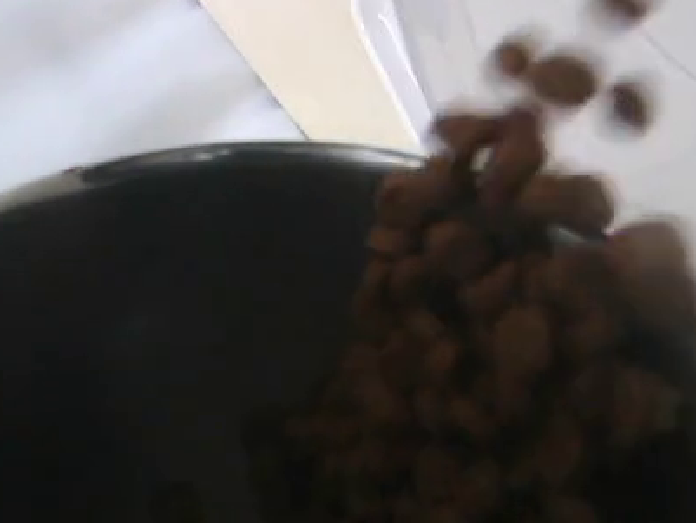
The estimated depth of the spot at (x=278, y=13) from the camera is 51 cm.
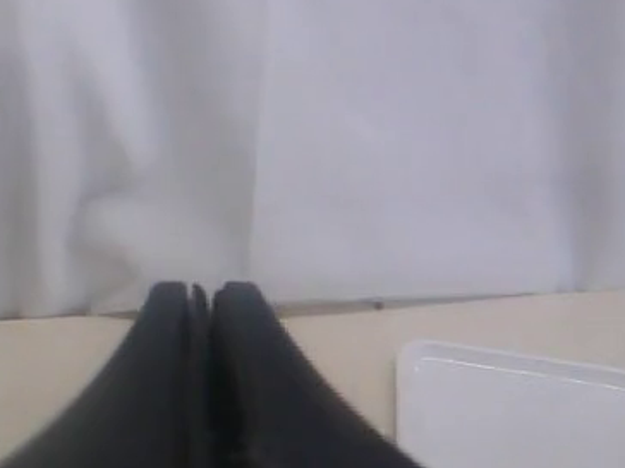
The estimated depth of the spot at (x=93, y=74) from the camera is 61 cm.
